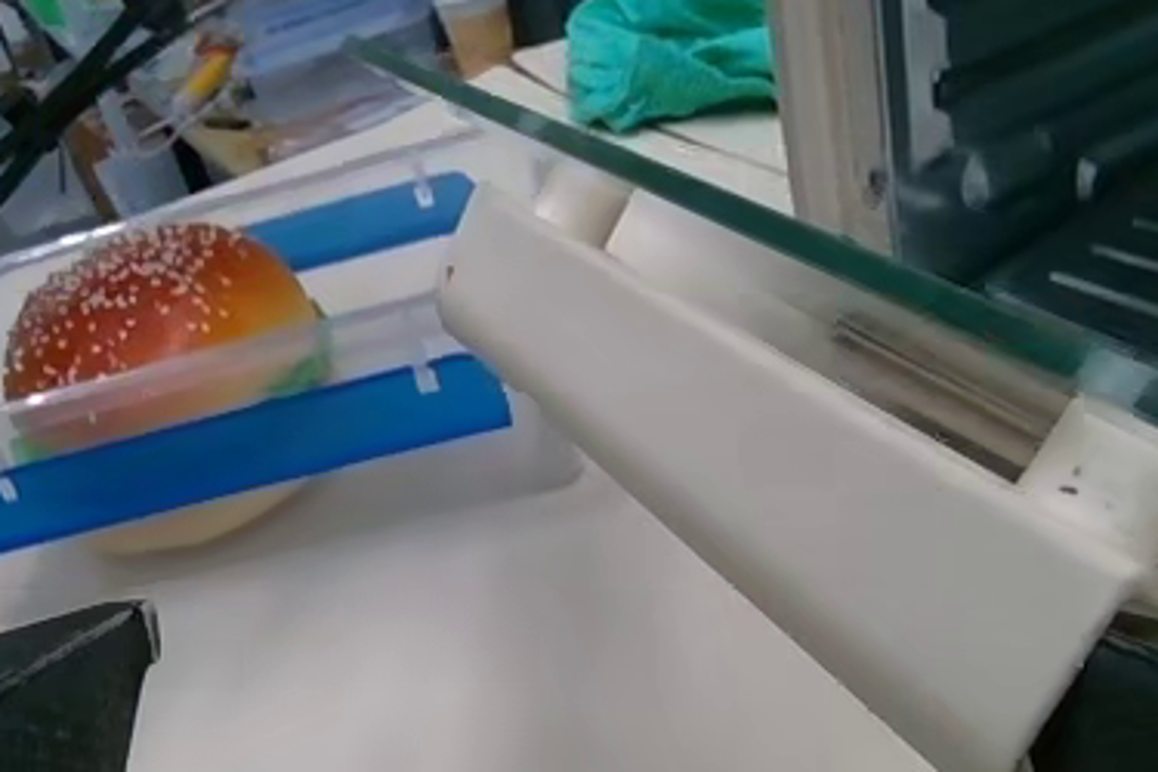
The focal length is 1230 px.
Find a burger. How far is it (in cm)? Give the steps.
Location: (174, 291)
Edge pixels: (4, 370), (302, 287)
Size in the image = √((302 - 4)² + (370 - 287)²) = 309 px
Actual size ≈ 8.5 cm
Depth = focal length · actual size / size in the image = 1230 · 8.5 / 309 = 33.8 cm
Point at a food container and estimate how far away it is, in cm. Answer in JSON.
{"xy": [365, 223], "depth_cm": 42.6}
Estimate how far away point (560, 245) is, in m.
0.145
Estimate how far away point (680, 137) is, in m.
0.546
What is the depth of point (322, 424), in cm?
31.2
